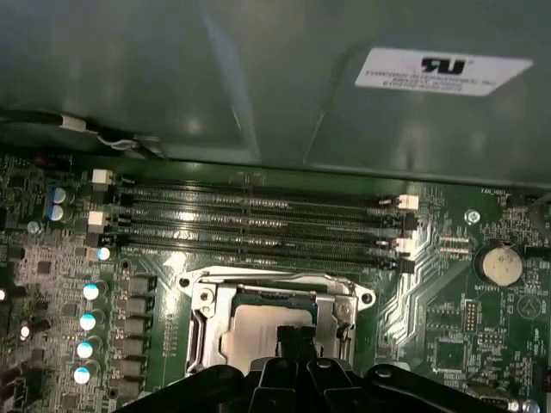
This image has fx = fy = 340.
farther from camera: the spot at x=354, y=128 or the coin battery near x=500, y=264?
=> the coin battery near x=500, y=264
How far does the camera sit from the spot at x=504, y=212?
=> 17.7 centimeters
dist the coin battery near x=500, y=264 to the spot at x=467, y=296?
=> 2.3 centimeters
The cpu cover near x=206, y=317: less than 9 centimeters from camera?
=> no
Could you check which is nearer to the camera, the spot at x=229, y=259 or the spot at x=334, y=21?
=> the spot at x=334, y=21
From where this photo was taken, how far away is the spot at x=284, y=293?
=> 17.1 centimeters
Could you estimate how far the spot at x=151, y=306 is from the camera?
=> 17.5 centimeters
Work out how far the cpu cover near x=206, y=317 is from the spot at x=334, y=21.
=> 15.1 centimeters
